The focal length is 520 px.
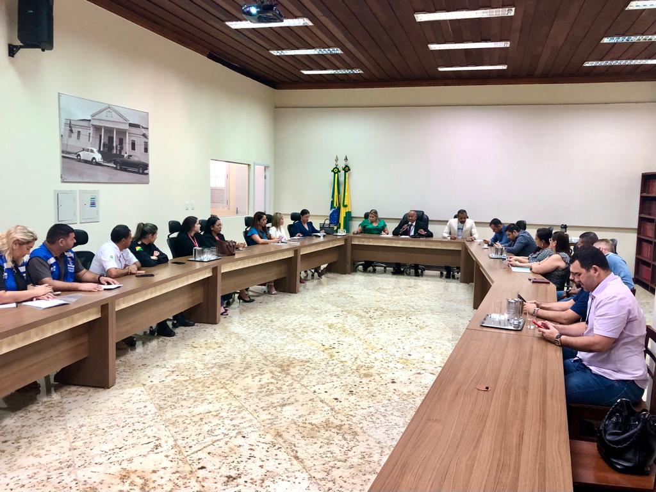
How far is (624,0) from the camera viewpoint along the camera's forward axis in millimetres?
5359

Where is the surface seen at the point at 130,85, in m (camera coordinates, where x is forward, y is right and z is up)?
(6.49, -2.46, 2.00)

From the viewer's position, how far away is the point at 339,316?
230 inches

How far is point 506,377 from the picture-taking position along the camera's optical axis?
228 centimetres

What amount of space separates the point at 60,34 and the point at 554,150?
8.06 metres

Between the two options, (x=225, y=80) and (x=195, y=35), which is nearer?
(x=195, y=35)

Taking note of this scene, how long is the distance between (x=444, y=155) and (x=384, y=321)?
5.38 metres

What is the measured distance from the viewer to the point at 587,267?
2.64m

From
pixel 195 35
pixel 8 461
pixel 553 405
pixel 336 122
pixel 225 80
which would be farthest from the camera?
pixel 336 122

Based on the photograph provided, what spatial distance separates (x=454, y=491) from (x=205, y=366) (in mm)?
3036

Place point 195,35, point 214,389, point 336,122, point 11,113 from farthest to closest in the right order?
point 336,122
point 195,35
point 11,113
point 214,389

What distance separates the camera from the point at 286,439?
2.94 m

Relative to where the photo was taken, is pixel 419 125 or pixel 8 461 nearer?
pixel 8 461

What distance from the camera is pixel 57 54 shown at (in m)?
5.37

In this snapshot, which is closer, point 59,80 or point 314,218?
point 59,80

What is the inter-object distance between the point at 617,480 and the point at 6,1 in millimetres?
5793

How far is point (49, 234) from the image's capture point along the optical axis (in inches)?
145

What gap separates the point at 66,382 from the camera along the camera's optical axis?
3689mm

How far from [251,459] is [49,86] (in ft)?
14.6

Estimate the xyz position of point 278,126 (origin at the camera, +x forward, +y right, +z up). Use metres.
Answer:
(10.92, -1.04, 2.50)

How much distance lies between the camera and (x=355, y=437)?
2.99m

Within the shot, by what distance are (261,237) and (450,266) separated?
330cm

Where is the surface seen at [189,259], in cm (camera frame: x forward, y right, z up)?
(536, -142, -13)
